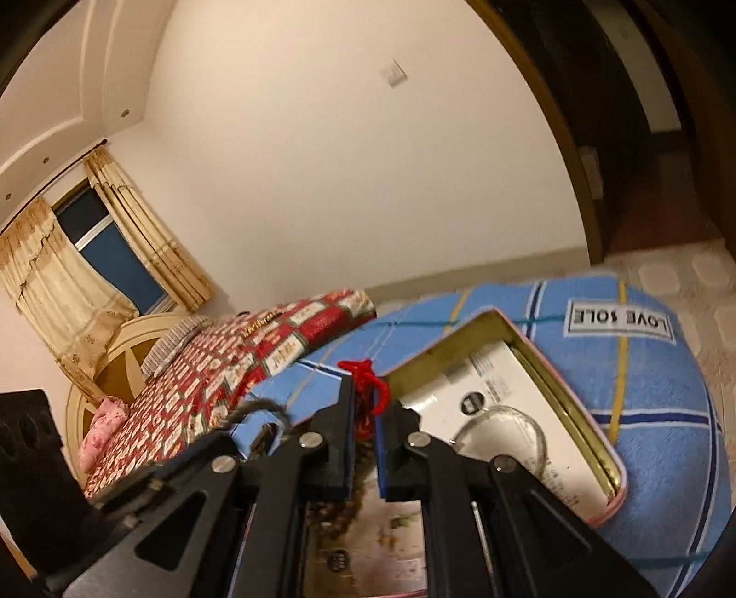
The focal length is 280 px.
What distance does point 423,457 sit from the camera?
0.071 metres

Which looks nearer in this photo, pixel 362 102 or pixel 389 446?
pixel 389 446

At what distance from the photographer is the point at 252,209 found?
5.977 ft

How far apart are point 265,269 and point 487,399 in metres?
2.369

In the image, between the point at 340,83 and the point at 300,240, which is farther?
the point at 300,240

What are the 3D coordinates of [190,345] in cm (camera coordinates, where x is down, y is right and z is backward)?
(19.4, -106.6, -154.8)

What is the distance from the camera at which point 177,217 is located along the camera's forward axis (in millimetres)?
1959

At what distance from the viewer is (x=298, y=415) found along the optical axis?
0.992ft

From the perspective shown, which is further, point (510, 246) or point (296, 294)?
point (296, 294)

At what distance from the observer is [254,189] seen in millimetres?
1668

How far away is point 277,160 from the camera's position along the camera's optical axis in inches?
55.18

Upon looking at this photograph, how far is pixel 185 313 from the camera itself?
1.948 m

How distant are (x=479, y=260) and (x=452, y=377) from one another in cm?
121.6

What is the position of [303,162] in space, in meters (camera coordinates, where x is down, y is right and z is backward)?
(-0.816, -0.298, -1.339)

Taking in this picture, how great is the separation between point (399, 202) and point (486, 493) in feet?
4.410

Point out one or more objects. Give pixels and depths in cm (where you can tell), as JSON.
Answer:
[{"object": "red string bracelet", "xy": [368, 382]}, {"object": "blue checked cloth", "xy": [644, 376]}, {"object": "tin box", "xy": [570, 405], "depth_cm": 11.0}, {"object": "red patterned cover", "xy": [221, 367]}, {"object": "silver bangle", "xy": [506, 432]}]

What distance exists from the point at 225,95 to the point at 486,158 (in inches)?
59.03

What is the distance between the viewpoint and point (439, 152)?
0.982 metres
